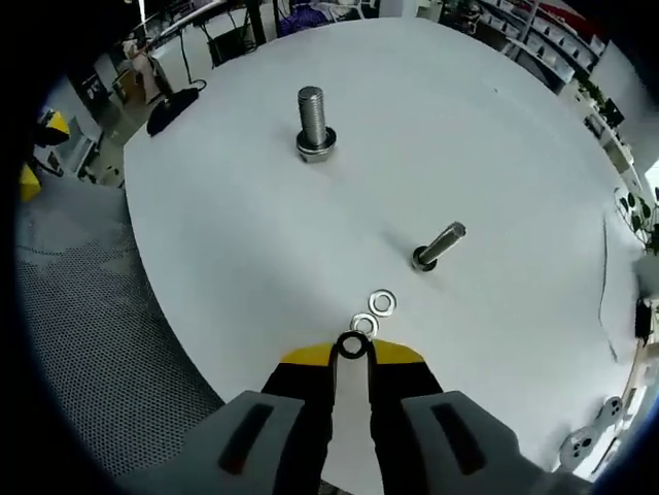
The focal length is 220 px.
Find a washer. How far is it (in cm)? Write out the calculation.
Position in the image: (383, 293)
Endpoints: (382, 289), (382, 317)
Span in pixels = 317 − 289 = 28 px
Real span ≈ 2.0 cm
Depth = focal length × real span ÷ span in pixels = 220 × 2.0 ÷ 28 = 15.7 cm
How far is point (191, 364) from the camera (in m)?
0.131
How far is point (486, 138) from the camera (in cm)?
20.5
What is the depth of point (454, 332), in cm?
13.9
